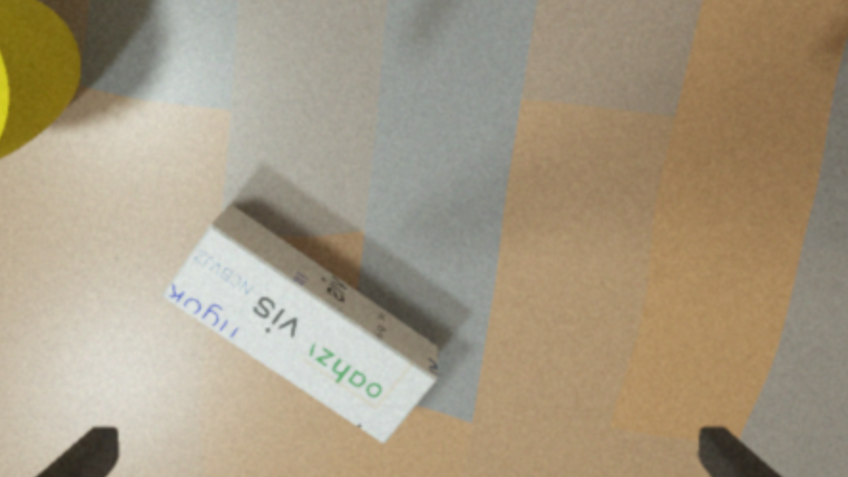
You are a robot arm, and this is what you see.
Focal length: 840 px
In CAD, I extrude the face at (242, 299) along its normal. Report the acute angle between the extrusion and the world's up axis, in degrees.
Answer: 0 deg
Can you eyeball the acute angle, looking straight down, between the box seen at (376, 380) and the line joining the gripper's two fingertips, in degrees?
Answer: 36 deg
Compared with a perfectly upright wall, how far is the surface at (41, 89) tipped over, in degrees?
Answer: 3 deg
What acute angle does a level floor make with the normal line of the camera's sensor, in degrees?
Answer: 73 deg
